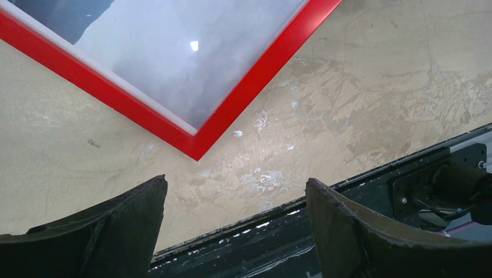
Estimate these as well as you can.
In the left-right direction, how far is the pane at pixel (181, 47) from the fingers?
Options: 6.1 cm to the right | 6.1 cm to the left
6.1 cm to the left
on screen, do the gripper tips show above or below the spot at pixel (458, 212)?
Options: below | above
above
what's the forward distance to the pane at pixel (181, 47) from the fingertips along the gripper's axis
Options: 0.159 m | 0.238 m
0.159 m
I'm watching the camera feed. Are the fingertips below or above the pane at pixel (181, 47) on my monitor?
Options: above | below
below
